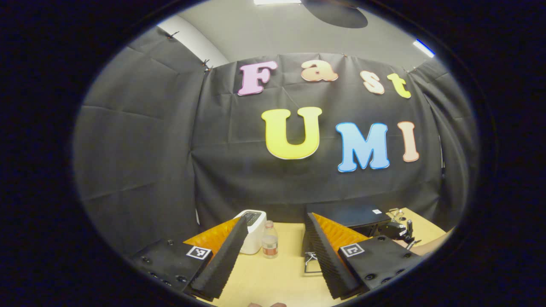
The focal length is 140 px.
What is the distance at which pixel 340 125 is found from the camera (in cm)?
71.0

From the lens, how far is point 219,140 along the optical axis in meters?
0.80

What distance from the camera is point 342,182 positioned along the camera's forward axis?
27.50 inches

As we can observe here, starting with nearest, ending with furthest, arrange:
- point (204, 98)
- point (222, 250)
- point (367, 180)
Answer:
1. point (222, 250)
2. point (367, 180)
3. point (204, 98)

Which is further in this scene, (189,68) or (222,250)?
(189,68)

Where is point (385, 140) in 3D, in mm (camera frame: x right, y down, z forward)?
(713, -115, 643)

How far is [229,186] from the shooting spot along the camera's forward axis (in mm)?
802

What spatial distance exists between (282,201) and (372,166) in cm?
60.0

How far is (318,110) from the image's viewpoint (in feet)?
2.44

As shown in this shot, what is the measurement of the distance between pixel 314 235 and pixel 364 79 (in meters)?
1.12

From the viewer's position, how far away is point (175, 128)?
646 millimetres

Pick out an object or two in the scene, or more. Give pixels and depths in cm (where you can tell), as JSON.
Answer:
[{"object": "white toaster", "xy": [254, 232], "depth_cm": 46.2}, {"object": "oven", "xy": [349, 215], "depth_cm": 44.3}, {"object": "small bottle", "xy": [268, 245], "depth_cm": 41.9}, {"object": "wooden table", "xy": [277, 277]}]

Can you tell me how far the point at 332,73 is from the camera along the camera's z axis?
2.386ft

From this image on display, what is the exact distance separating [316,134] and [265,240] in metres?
0.65

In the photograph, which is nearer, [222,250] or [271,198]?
[222,250]

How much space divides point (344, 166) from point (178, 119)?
41.09 inches

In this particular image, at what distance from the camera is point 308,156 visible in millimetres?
730

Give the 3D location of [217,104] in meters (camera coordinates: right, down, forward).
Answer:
(-0.389, -0.407, 0.834)
